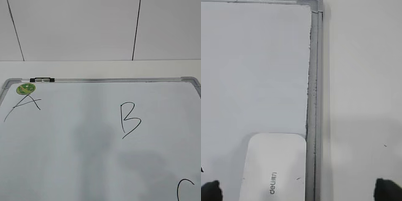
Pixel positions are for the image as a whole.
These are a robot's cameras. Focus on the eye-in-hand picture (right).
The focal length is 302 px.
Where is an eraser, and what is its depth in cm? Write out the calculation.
Pixel: (270, 197)
Edge pixels: (239, 195), (304, 199)
Size in pixels = √((304 − 239)² + (199 − 195)²) = 65 px
True size ≈ 6.2 cm
Depth = focal length × true size / size in pixels = 302 × 6.2 / 65 = 28.8 cm
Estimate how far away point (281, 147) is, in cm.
32.1
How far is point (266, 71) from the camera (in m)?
0.427
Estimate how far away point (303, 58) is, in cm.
44.1
